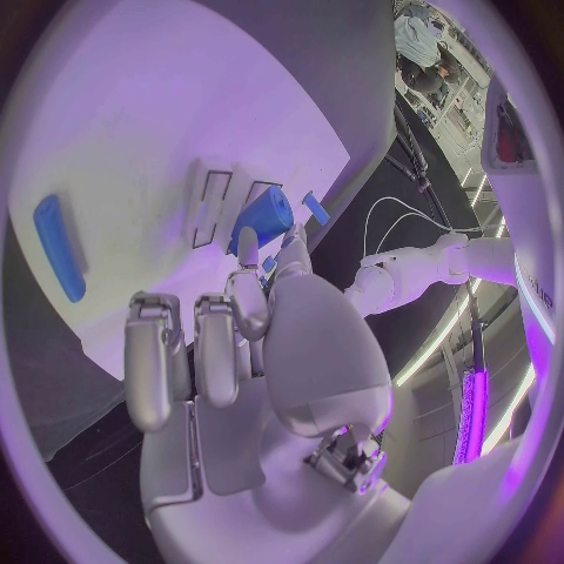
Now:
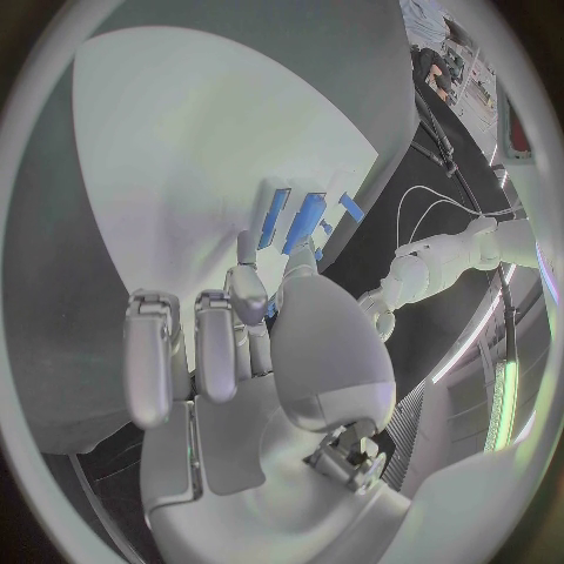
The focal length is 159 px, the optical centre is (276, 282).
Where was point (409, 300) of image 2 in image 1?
[373, 311]
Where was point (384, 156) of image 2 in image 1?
[357, 161]
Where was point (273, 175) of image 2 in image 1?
[210, 155]
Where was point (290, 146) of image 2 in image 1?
[234, 120]
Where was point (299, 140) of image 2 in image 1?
[246, 114]
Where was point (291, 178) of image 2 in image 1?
[236, 161]
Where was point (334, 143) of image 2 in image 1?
[296, 129]
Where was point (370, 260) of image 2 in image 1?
[337, 267]
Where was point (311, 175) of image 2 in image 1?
[266, 163]
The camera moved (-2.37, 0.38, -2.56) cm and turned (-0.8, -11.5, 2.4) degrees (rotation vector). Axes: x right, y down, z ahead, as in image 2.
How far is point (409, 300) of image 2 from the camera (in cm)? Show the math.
Same point in image 1: (373, 311)
Lens distortion: too large to triangulate
Depth by eye ≈ 29.5 cm
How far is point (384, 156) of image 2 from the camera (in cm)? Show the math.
Same point in image 1: (357, 161)
Lens distortion: too large to triangulate
Depth by eye ≈ 26.9 cm
